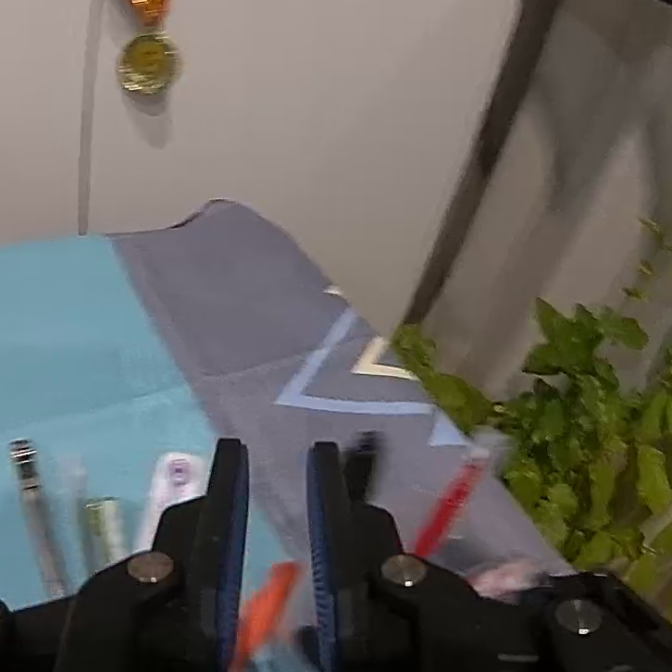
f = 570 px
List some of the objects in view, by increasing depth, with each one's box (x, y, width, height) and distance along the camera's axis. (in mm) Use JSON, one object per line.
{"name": "red pen", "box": [412, 446, 78, 112], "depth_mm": 200}
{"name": "silver pen", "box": [9, 440, 60, 159], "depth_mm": 257}
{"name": "white remote control", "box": [133, 452, 74, 101], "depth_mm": 282}

